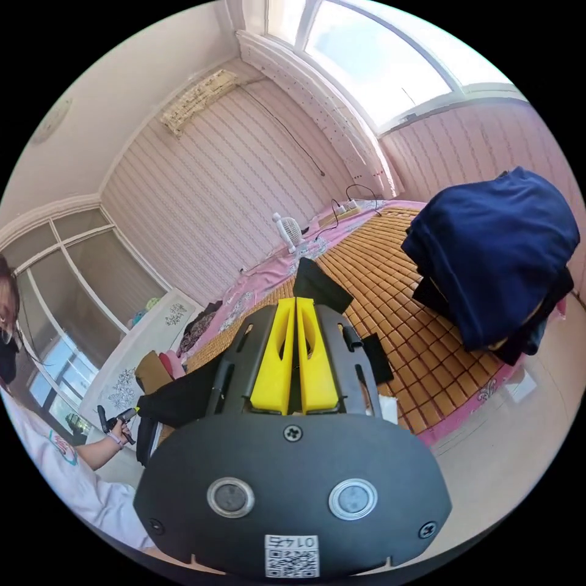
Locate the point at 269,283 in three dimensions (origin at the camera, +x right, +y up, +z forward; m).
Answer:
(-0.159, 0.100, 1.067)

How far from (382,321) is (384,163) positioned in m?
1.457

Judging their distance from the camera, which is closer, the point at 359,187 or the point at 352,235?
the point at 352,235

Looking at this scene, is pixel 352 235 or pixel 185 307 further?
pixel 185 307

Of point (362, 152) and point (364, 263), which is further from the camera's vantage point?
point (362, 152)

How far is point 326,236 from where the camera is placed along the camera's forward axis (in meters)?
1.029

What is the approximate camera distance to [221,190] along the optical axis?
156.4cm

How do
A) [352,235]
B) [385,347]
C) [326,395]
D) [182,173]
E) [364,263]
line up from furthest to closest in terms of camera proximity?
1. [182,173]
2. [352,235]
3. [364,263]
4. [385,347]
5. [326,395]

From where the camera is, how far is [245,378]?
0.214 ft

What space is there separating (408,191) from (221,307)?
2.055 meters

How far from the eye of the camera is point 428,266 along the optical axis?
0.682ft

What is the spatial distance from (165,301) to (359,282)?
2.106 meters

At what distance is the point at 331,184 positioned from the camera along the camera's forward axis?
165.7 cm

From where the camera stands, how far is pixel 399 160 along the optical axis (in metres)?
0.988

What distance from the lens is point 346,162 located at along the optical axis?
57.49 inches

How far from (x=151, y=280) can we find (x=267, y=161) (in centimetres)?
210.4

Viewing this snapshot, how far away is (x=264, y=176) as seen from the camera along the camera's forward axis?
1.555m

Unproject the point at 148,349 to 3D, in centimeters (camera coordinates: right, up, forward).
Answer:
(-137.4, -46.7, 122.3)

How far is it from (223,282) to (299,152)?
1767mm

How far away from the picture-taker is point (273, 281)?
1.052 metres

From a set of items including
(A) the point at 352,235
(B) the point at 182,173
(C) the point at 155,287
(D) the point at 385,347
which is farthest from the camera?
(C) the point at 155,287

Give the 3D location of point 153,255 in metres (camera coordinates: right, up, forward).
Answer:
(-1.843, 0.573, 1.755)

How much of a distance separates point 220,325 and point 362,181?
6.497 feet
